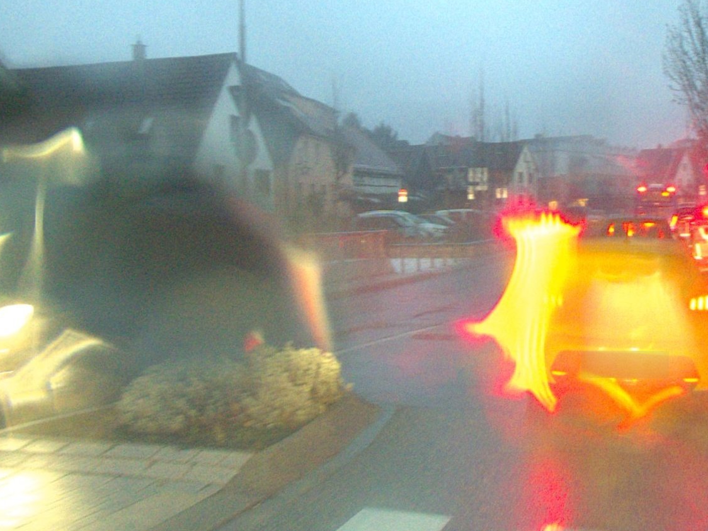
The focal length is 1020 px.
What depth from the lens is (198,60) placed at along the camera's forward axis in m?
51.7

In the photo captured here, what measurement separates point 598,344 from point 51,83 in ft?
166

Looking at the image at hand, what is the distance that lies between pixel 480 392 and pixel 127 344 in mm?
3292

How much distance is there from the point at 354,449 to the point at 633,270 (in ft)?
9.40

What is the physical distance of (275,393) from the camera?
801 cm

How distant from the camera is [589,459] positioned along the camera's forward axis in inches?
291

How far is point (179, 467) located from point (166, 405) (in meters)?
1.17

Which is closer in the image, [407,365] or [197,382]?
[197,382]

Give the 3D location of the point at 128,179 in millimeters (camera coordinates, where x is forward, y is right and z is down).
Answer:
(49212, -10746, -3896)

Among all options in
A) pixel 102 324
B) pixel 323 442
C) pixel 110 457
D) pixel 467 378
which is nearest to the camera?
pixel 110 457

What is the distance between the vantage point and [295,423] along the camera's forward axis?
25.3 ft

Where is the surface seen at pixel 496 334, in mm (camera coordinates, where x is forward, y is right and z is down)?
(14027, 1971, 910)

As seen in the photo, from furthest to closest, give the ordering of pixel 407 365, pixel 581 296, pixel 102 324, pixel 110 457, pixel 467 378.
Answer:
pixel 407 365, pixel 467 378, pixel 102 324, pixel 581 296, pixel 110 457

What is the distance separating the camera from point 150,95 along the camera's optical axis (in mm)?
51344

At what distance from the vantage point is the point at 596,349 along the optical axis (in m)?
8.23

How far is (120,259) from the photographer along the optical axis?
1027cm

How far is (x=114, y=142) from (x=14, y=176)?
1473cm

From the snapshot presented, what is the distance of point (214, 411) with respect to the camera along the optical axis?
25.2ft

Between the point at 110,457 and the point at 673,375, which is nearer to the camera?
the point at 110,457

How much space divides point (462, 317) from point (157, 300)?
8.57 metres

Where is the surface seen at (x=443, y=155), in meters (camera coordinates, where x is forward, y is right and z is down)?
(55.66, 4.94, -5.79)

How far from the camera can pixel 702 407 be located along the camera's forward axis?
8039mm
